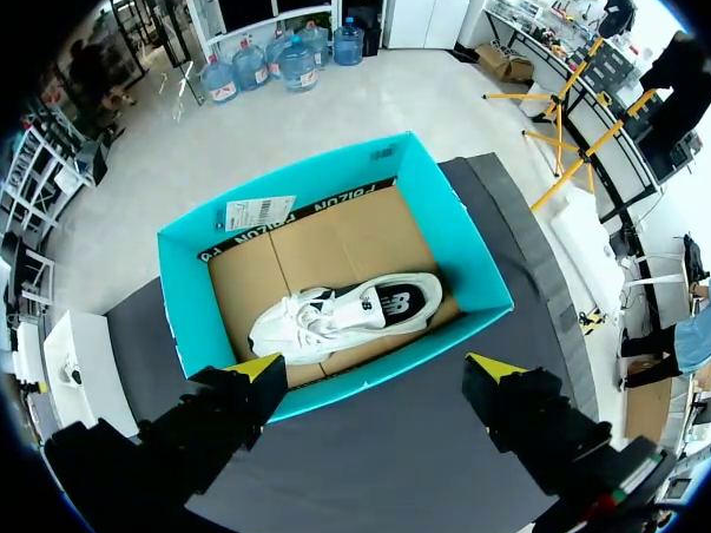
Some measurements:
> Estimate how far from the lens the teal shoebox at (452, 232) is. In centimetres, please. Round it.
Roughly 33 cm.
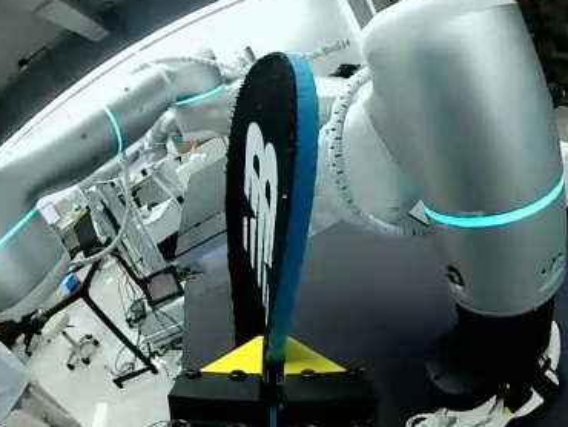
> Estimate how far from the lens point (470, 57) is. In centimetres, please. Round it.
Roughly 11 cm.
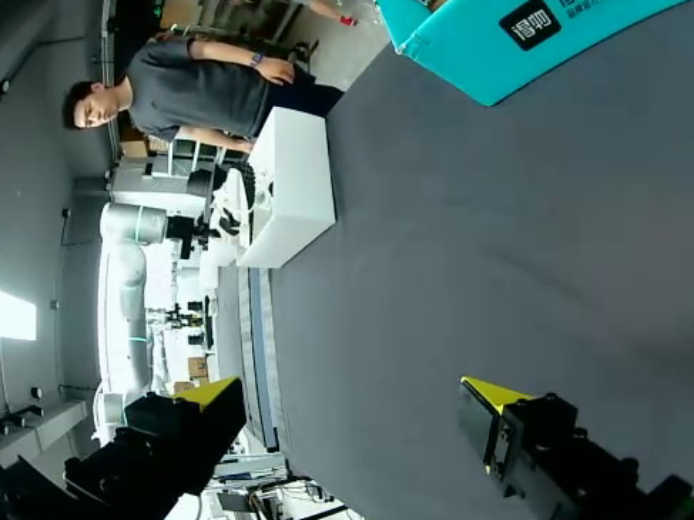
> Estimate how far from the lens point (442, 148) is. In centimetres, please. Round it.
Roughly 39 cm.
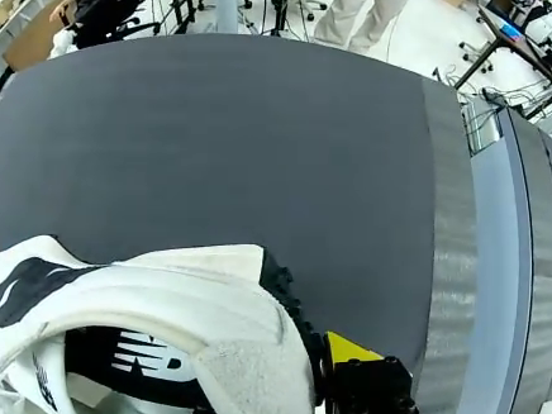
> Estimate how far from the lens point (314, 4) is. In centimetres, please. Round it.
Roughly 175 cm.
